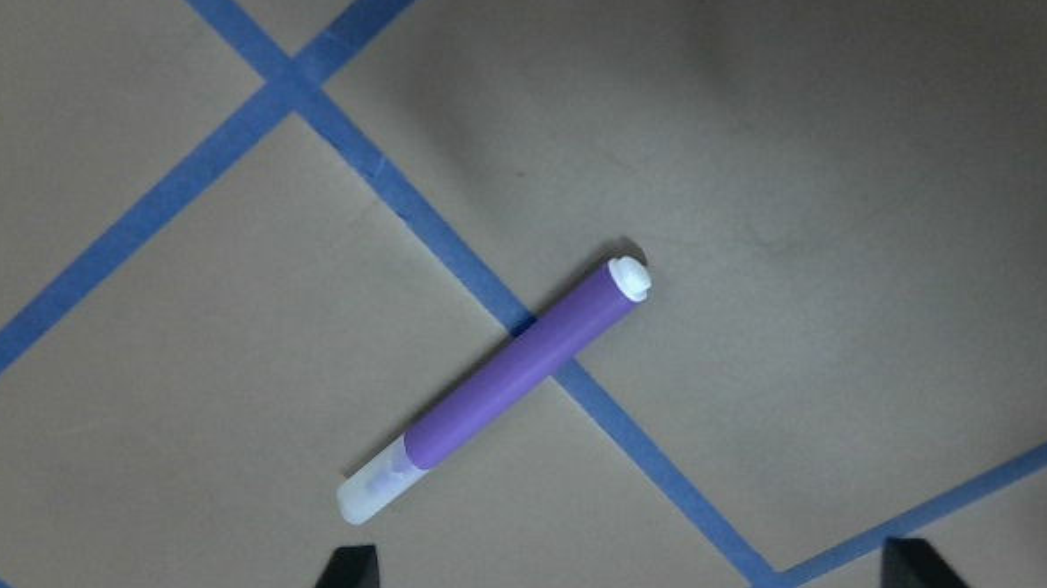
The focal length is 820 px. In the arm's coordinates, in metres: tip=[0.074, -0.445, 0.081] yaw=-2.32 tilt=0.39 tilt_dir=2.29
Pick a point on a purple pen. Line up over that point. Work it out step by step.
Purple pen: pixel (617, 287)
Going straight down, the gripper lands at: (615, 313)
Error right in the image ≈ 0.000 m
Error up in the image ≈ 0.016 m
Image right, in the arm's axes = (cos(yaw), sin(yaw)) = (cos(-2.32), sin(-2.32)) = (-0.681, -0.732)
Image up, in the arm's axes = (-sin(yaw), cos(yaw)) = (0.732, -0.681)
Move = error right × image right + error up × image up = 0.000 × (-0.681, -0.732) + 0.016 × (0.732, -0.681) = (0.012, -0.011) m
New position = tip + move = (0.074, -0.445) + (0.012, -0.011) = (0.086, -0.456) m
Distance to move = √(0.012² + (-0.011)²) = 0.016 m
Lined up before the move (within 0.02 m)? 0.016 < 0.02, so yes
